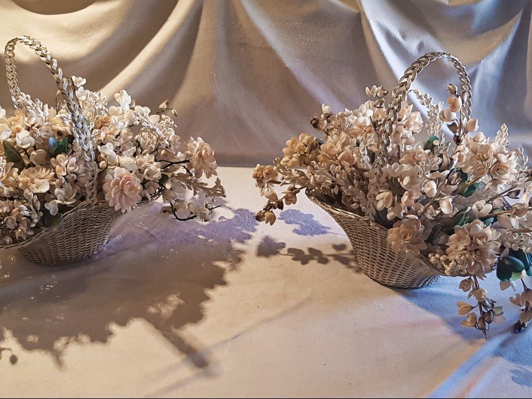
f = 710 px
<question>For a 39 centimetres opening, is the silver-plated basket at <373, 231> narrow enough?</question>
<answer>Yes</answer>
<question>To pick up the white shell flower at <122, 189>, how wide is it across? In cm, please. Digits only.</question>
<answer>4.4</answer>
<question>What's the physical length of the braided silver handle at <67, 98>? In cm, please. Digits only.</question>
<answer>17.8</answer>
